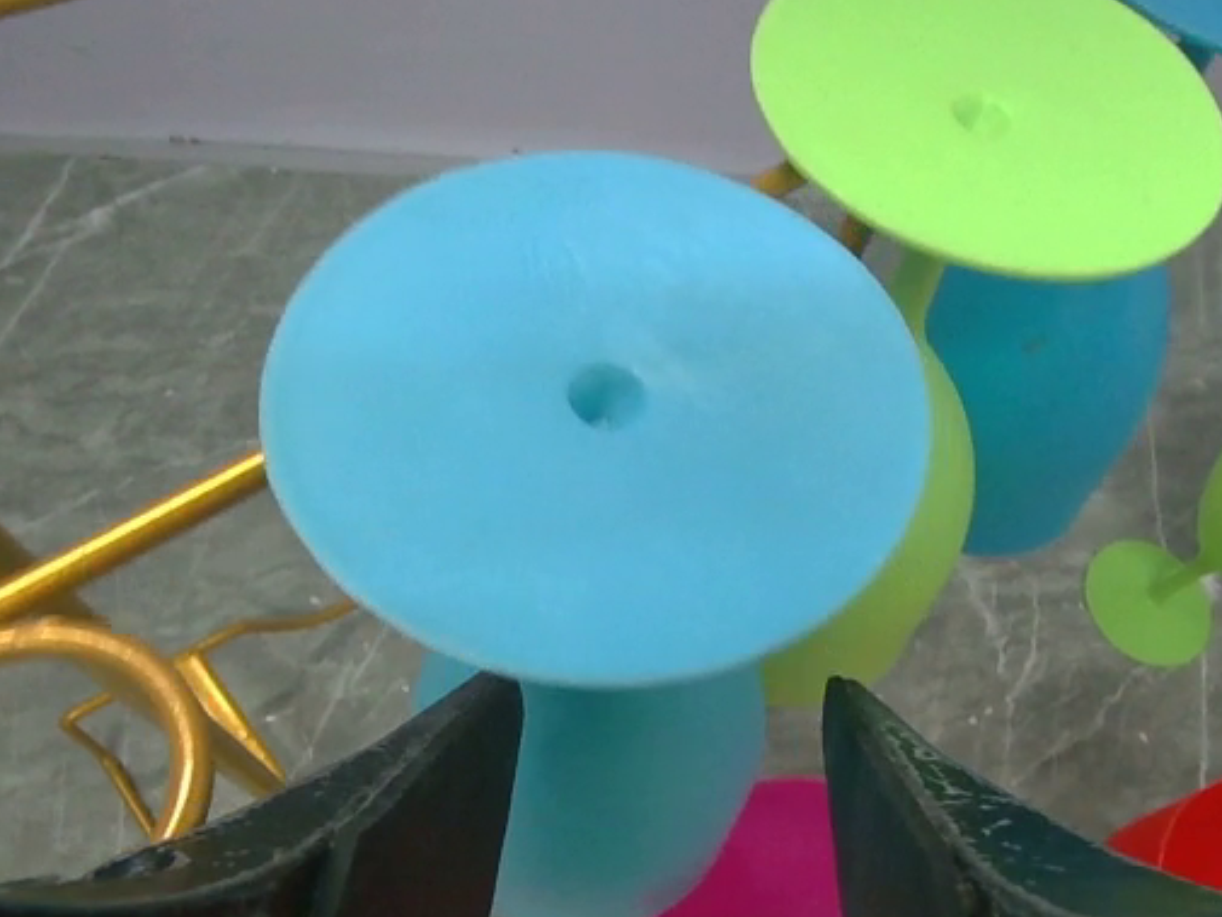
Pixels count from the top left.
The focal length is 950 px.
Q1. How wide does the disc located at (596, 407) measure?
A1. ~72 millimeters

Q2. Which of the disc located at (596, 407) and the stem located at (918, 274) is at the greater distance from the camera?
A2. the stem

